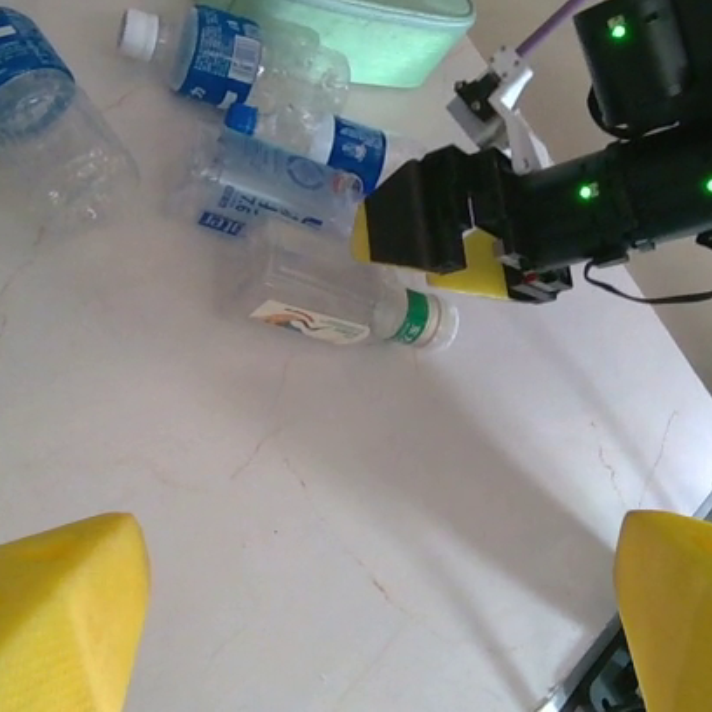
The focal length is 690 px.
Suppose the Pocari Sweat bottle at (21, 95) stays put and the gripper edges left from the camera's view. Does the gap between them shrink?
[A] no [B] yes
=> [B] yes
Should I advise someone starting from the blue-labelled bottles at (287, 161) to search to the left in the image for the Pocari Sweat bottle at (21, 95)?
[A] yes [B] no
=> [A] yes
